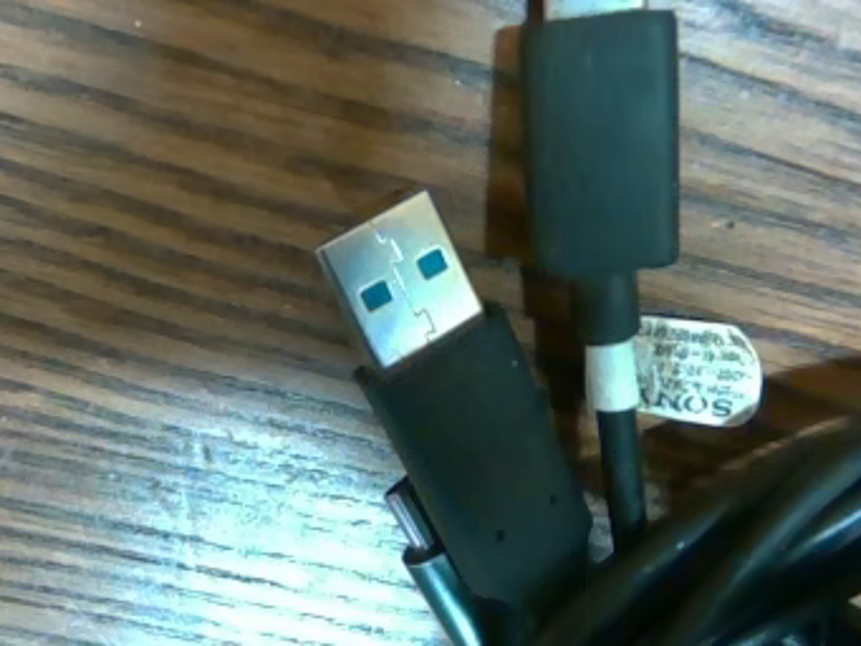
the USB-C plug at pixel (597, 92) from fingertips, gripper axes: 22 millimeters to the right, 59 millimeters up, 0 millimeters back
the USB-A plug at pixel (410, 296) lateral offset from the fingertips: 6 millimeters to the right
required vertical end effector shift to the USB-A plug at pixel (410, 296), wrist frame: 41 millimeters up
